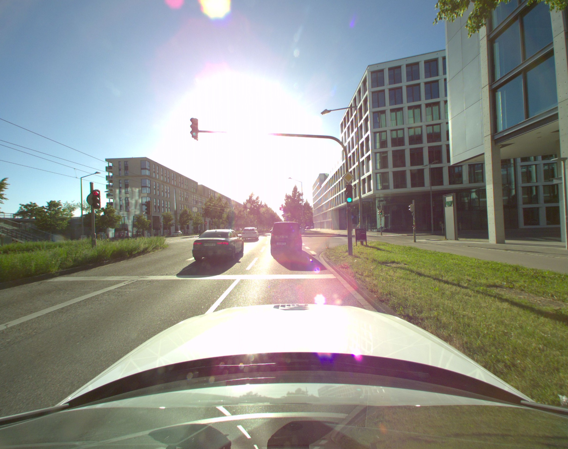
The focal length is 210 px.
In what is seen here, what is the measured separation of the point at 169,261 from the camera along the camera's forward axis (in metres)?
9.92

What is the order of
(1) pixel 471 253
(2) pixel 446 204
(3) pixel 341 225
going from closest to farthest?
(1) pixel 471 253 → (2) pixel 446 204 → (3) pixel 341 225

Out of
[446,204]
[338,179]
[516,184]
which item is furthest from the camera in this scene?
[338,179]

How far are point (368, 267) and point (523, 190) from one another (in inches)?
1800

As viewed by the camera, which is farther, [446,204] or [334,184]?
[334,184]

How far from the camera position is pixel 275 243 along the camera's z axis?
10.8 metres

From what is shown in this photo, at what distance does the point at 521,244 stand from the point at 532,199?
109 feet

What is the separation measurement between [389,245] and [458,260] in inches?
213

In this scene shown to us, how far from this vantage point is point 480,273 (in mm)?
5642

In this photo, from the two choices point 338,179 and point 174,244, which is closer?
point 174,244

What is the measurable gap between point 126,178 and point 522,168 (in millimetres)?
95857

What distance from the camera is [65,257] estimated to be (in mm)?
7842

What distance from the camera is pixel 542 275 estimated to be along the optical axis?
6035 millimetres

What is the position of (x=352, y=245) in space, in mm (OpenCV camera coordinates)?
(4175, 1449, 13760)

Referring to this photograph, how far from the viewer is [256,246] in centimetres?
1621

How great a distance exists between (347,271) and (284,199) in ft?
164

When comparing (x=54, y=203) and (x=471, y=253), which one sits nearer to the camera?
(x=471, y=253)

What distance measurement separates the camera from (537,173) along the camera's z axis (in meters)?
34.1

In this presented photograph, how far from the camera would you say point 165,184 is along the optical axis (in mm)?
79280

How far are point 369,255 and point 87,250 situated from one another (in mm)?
11270

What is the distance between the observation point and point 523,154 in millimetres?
17313

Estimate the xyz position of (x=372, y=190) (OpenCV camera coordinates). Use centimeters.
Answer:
(1413, -543, 3552)

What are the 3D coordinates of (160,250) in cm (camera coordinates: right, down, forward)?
(-890, 185, 1487)
